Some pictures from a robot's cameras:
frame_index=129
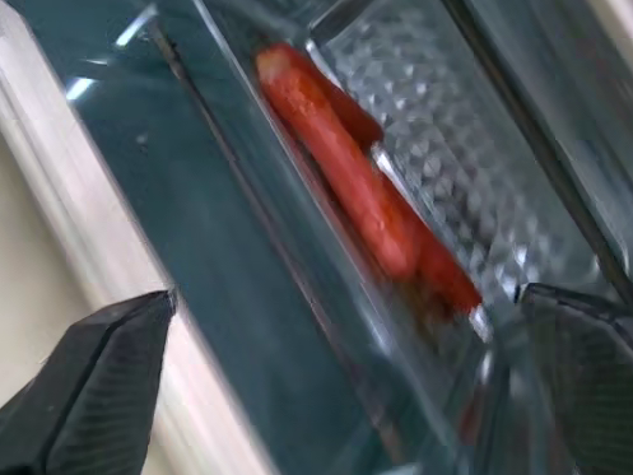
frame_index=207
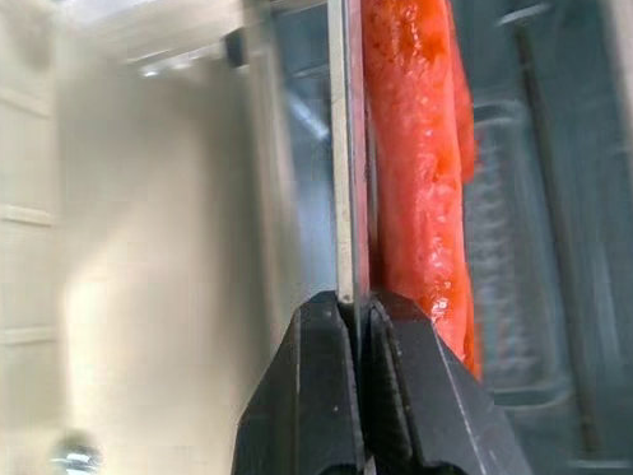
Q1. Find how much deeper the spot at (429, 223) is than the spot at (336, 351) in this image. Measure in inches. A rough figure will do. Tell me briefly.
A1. The spot at (429, 223) is 1 inch farther back.

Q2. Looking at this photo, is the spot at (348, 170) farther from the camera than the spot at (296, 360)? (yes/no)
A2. yes

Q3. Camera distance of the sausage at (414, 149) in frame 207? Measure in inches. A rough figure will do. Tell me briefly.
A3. Close to 4 inches.

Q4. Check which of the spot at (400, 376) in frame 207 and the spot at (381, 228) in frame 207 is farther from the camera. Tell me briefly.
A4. I'd go with the spot at (381, 228) in frame 207.

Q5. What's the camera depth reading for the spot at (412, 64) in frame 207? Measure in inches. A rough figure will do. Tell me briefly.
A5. Roughly 4 inches.

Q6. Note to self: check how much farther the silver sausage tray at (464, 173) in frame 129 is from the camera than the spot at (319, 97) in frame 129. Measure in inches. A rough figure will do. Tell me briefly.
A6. That's about 5 inches.

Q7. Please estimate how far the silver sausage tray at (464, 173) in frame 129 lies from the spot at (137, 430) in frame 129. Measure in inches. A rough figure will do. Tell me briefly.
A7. The distance is about 12 inches.

